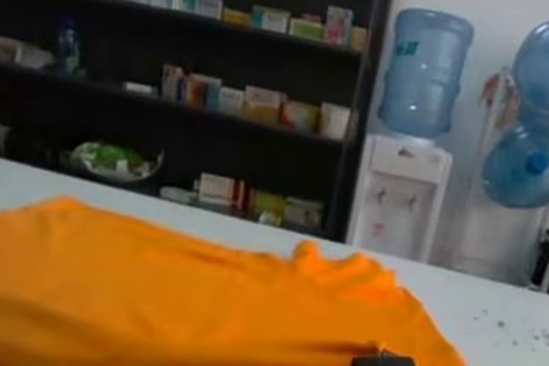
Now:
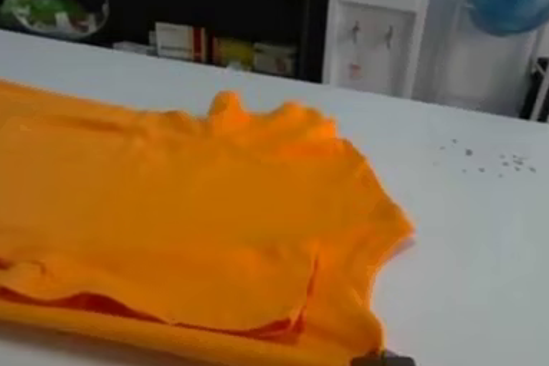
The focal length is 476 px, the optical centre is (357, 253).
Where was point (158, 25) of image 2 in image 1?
[204, 175]
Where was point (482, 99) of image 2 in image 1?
[494, 262]
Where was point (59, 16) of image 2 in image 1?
[120, 163]
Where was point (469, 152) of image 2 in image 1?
[501, 324]
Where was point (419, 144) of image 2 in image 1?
[454, 313]
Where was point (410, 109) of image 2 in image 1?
[443, 278]
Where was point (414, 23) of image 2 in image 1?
[435, 193]
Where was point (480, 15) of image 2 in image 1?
[495, 190]
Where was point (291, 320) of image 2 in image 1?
out of view
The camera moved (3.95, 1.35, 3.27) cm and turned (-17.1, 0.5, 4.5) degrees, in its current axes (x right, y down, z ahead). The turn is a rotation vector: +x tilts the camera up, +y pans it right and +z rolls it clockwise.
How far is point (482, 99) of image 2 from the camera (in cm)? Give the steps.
Same point in image 1: (494, 262)
Lens distortion: small
Corrected for the turn = (494, 262) rotated by (17.1, -0.5, -4.5) degrees = (490, 105)
Parallax in x = 490 - 482 = 8 px, too small to triangulate
Estimated depth ≈ 184.3 cm
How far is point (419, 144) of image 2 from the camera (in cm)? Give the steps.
Same point in image 1: (454, 313)
Lens distortion: small
Corrected for the turn = (454, 313) rotated by (17.1, -0.5, -4.5) degrees = (449, 162)
Parallax in x = 449 - 419 = 30 px
Pixels from centre = 449 - 357 = 92 px
Depth = (focal length × move right - pixels from centre × move ahead) / parallax = (476 × 3.95 - 92 × 3.27) / 30 = (1880.2 - 300.84) / 30 = 1579.36 / 30 = 52.6 cm
